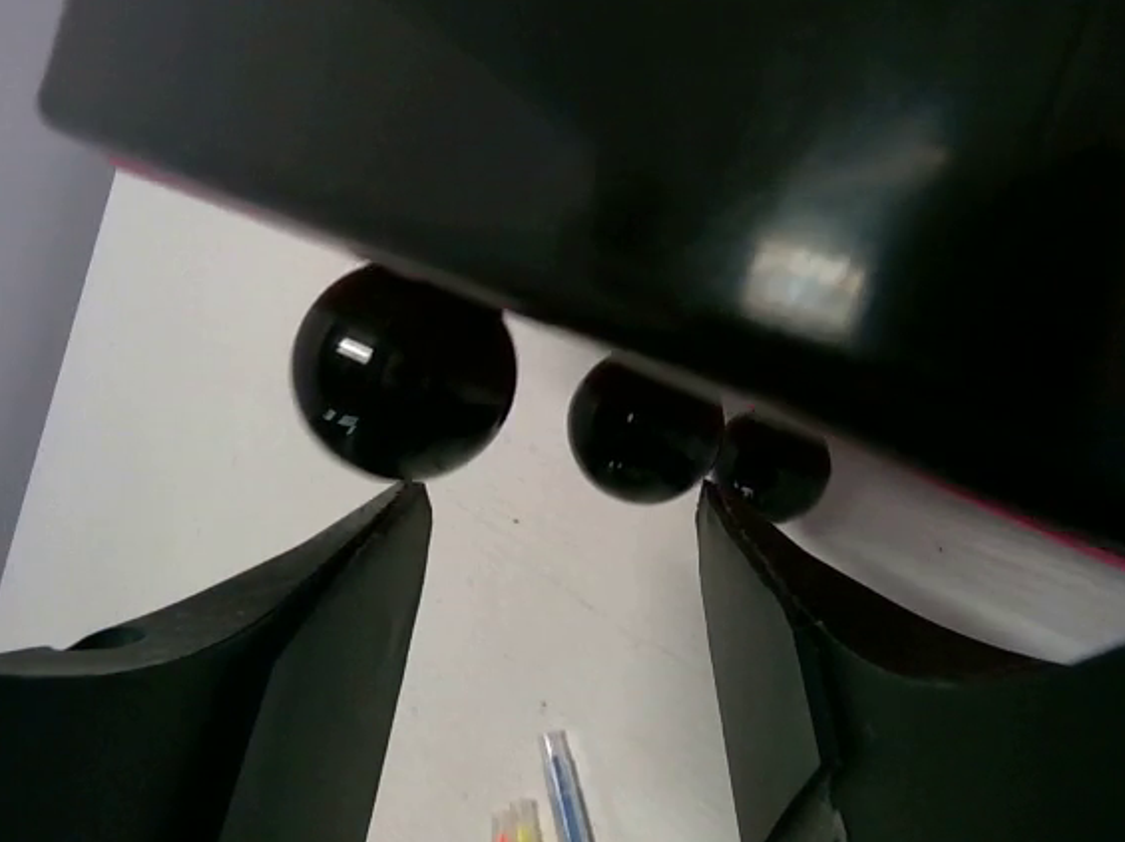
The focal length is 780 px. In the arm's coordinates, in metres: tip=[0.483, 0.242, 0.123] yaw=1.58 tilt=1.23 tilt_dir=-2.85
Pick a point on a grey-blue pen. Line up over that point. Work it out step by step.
Grey-blue pen: at (562, 773)
Where the gripper would land: (598, 508)
Gap right in the image: about -0.089 m
Gap up in the image: about -0.074 m
Image right, in the arm's axes = (cos(yaw), sin(yaw)) = (cos(1.58), sin(1.58)) = (-0.009, 1.000)
Image up, in the arm's axes = (-sin(yaw), cos(yaw)) = (-1.000, -0.009)
Move = gap right * image right + gap up * image up = -0.089 * (-0.009, 1.000) + (-0.074) * (-1.000, -0.009) = (0.075, -0.088) m
Target = tip + move = (0.483, 0.242) + (0.075, -0.088) = (0.558, 0.154) m
Length of the move = sqrt(0.075^2 + (-0.088)^2) = 0.116 m
Lined up to begin with (within 0.02 m)? 0.116 >= 0.02, so no
